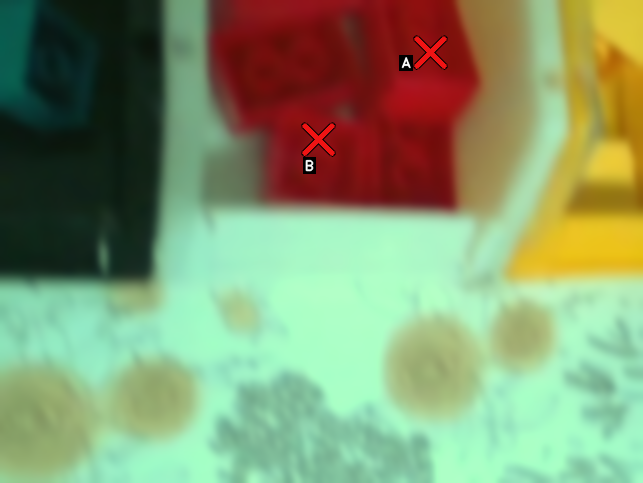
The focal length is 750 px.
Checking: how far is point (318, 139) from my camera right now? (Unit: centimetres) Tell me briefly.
The z-distance from the camera to point (318, 139) is 26.7 cm.

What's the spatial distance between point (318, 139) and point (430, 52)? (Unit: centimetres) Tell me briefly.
The segment joining point (318, 139) and point (430, 52) has a length of 4.8 cm.

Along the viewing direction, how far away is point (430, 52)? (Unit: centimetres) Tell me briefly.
The estimated depth of point (430, 52) from the camera is 26.5 cm.

